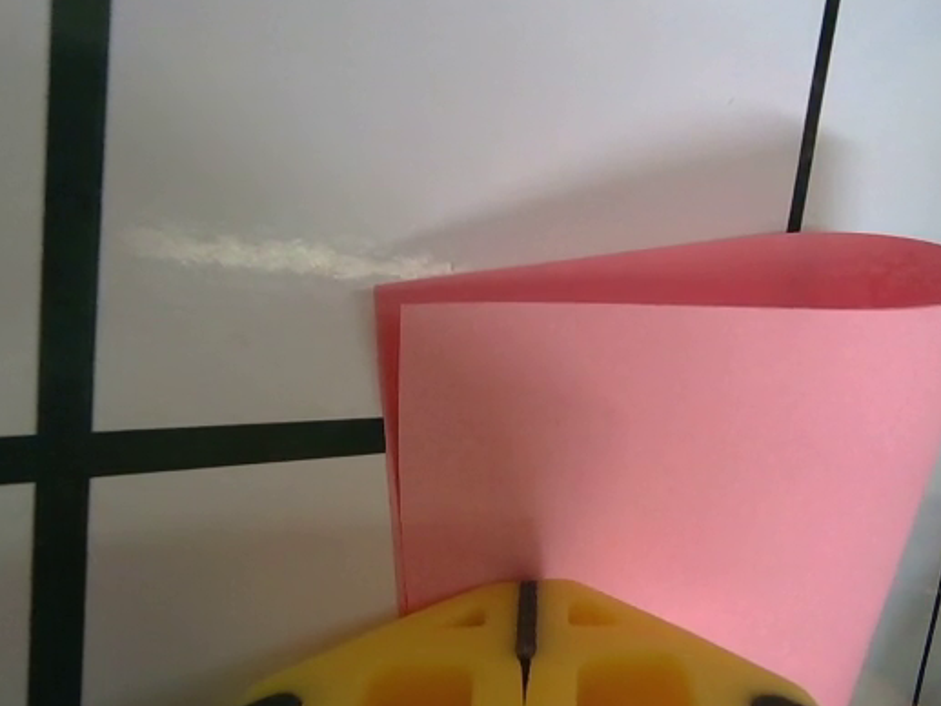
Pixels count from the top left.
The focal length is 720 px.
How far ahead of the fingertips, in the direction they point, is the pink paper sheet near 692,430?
1.0 centimetres
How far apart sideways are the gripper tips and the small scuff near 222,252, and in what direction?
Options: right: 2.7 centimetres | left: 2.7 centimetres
left: 2.7 centimetres
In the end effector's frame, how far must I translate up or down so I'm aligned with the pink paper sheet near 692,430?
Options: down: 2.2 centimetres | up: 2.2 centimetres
up: 2.2 centimetres
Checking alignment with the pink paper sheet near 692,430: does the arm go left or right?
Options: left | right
right
